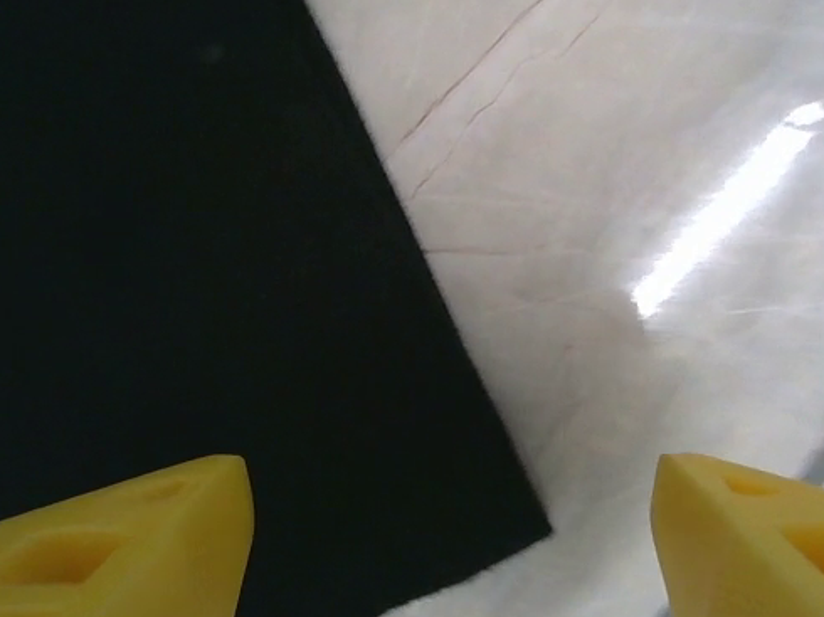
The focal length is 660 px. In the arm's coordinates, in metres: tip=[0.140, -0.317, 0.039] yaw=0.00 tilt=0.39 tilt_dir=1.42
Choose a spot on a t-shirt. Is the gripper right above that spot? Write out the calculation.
T-shirt: at (137, 254)
Where the gripper would land: (443, 434)
Offset right in the image ≈ -0.050 m
Offset up in the image ≈ 0.032 m
Image right, in the arm's axes = (cos(yaw), sin(yaw)) = (cos(0.00), sin(0.00)) = (1.000, 0.000)
Image up, in the arm's axes = (-sin(yaw), cos(yaw)) = (0.000, 1.000)
Move = offset right × image right + offset up × image up = -0.050 × (1.000, 0.000) + 0.032 × (0.000, 1.000) = (-0.050, 0.032) m
Goal = tip + move = (0.140, -0.317) + (-0.050, 0.032) = (0.090, -0.285) m
Length of the move = √((-0.050)² + 0.032²) = 0.059 m
Lined up (within 0.02 m)? 0.059 ≥ 0.02, so no
